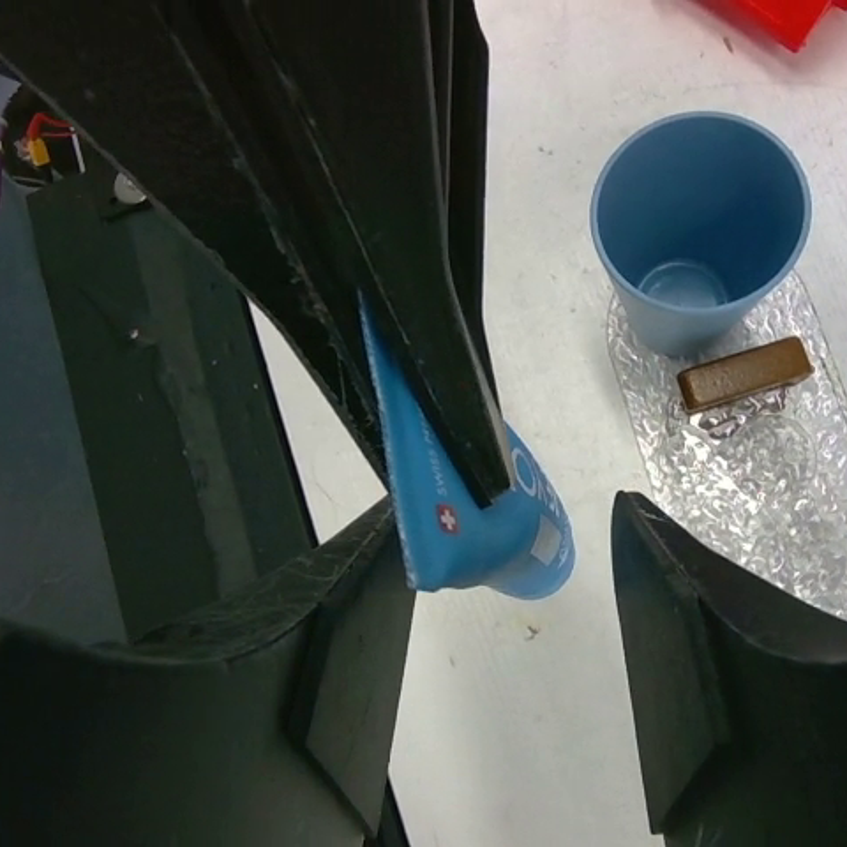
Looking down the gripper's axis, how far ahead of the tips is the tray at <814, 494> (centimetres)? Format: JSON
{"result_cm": 13.0}
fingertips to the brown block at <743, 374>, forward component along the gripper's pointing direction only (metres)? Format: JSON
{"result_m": 0.139}
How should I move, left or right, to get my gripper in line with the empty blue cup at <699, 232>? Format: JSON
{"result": "right"}
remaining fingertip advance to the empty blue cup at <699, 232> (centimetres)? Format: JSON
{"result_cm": 23.2}
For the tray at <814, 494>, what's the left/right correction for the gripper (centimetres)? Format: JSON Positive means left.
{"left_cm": -15.9}
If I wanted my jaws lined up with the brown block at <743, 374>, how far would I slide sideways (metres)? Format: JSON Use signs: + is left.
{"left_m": -0.102}
